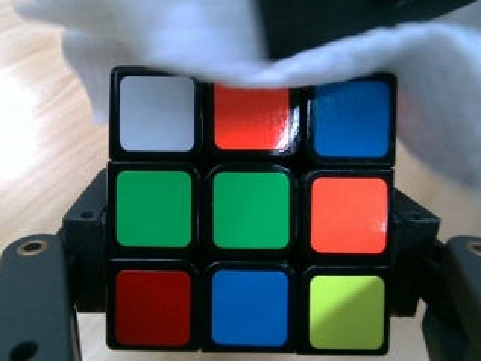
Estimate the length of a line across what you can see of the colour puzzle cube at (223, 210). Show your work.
Actual size ≈ 6.0 cm
Edge pixels: (108, 207), (390, 216)
Apparent size = √((390 - 108)² + (216 - 207)²) = 282 px
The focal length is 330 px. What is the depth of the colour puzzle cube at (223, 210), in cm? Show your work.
Depth = focal length · actual size / apparent size = 330 · 6.0 / 282 = 7.0 cm
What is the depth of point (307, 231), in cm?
7.0
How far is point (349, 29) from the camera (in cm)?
7.8
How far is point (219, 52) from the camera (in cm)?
6.9
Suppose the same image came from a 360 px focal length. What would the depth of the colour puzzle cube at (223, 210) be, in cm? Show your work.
Depth = focal length · actual size / apparent size = 360 · 6.0 / 282 = 7.7 cm
